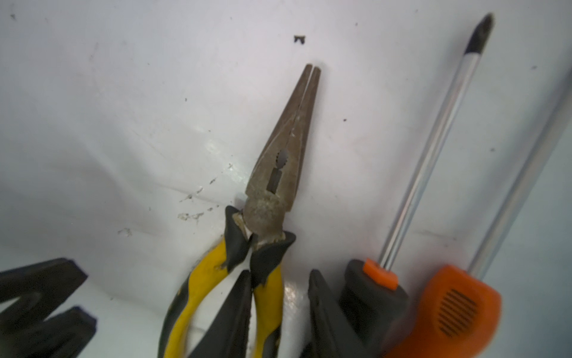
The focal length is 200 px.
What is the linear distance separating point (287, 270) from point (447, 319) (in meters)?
0.067

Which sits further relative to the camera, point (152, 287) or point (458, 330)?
point (152, 287)

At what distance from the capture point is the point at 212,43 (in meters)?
0.092

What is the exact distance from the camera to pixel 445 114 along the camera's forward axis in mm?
84

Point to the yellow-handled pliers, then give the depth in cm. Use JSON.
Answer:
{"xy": [279, 173], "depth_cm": 8.4}

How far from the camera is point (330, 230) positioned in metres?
0.097

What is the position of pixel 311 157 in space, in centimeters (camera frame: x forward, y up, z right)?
(9.4, 0.5, 1.5)

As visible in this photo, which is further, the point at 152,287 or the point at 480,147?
the point at 152,287

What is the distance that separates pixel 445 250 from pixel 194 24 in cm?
15.1

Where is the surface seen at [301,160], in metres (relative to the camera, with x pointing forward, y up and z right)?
(0.085, 0.004, 0.010)

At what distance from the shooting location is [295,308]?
4.06 inches

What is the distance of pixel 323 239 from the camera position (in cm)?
9.8

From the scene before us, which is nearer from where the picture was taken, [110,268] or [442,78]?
[442,78]

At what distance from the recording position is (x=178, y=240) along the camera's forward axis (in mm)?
105

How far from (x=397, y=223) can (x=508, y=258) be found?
5.0cm

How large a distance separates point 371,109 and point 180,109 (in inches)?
3.50

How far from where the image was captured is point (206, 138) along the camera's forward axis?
3.83 inches

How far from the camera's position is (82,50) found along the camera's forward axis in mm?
98
